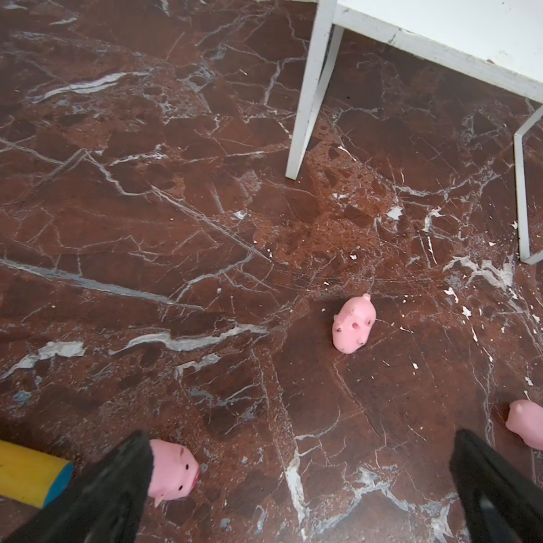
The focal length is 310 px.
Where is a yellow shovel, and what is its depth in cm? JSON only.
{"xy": [14, 472], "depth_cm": 19.1}
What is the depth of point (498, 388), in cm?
29.2
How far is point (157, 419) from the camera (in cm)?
23.6
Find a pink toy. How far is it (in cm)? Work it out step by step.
Pixel: (353, 323)
Endpoints: (341, 351), (365, 293)
Size in the image = √((365 − 341)² + (351 − 293)²) = 63 px
Real size ≈ 5.1 cm
Depth = focal length × real size / size in the image = 310 × 5.1 / 63 = 25.1 cm
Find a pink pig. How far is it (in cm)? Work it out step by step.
Pixel: (536, 424)
Endpoints: (528, 445), (541, 407)
Size in the image = √((541 − 528)² + (445 − 407)²) = 40 px
Real size ≈ 3.3 cm
Depth = focal length × real size / size in the image = 310 × 3.3 / 40 = 25.6 cm
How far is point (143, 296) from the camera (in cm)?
26.9
